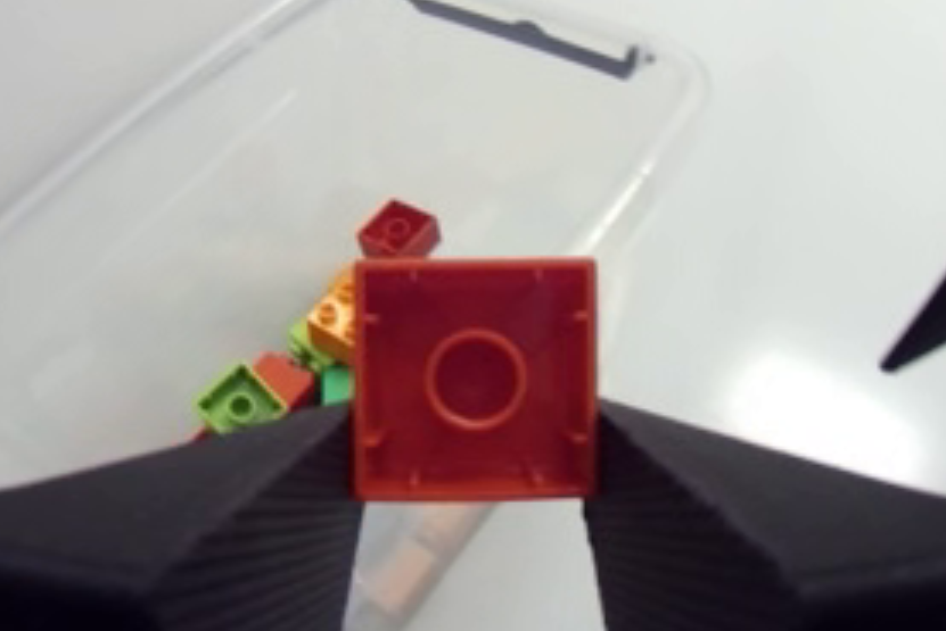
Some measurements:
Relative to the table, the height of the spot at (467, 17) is 16.1 cm.
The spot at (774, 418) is 0.0 cm above the table.
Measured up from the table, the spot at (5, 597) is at 30.8 cm.
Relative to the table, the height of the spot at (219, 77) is 16.8 cm.
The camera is 34.7 cm above the table.
